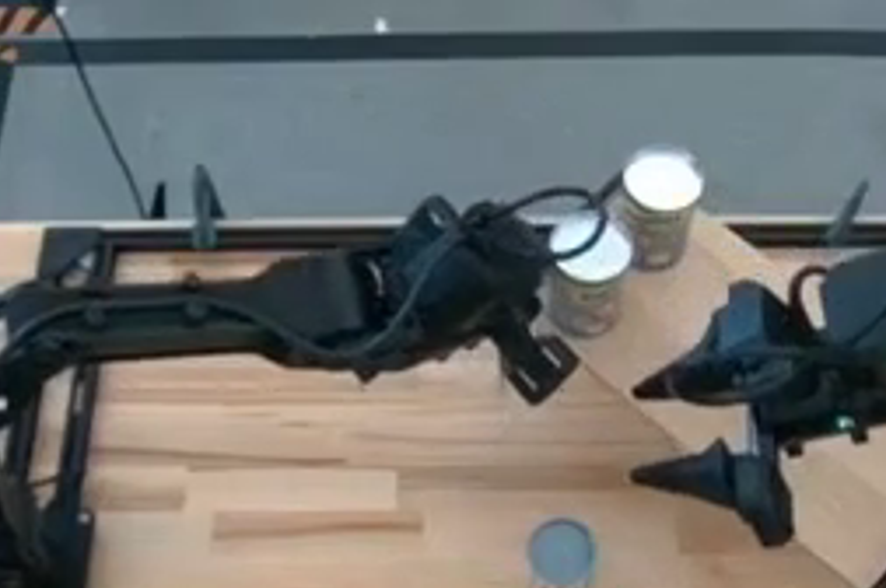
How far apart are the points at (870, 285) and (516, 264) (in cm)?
25.2
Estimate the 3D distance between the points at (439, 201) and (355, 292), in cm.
16.9
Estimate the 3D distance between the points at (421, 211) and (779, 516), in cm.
39.5
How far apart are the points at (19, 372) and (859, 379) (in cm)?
50.7
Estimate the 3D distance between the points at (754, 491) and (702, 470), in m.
0.052
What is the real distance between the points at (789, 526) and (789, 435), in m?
0.063
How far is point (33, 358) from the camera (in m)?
0.674
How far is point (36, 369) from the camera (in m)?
0.685
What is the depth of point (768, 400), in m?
0.637
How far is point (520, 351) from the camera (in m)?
0.875
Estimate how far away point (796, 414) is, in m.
0.673
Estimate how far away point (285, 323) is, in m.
0.723
